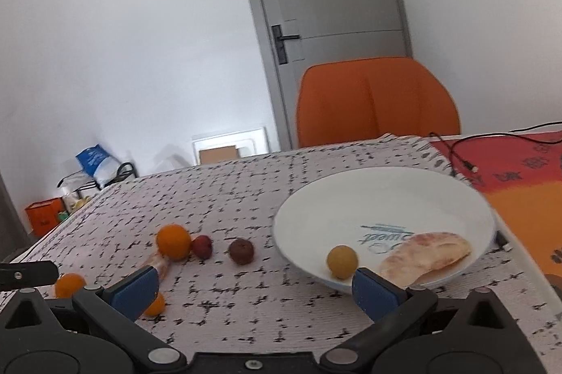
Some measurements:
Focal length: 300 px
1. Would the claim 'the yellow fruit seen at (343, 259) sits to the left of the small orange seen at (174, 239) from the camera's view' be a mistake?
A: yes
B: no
A: yes
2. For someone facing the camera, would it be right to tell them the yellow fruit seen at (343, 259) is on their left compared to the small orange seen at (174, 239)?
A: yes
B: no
A: yes
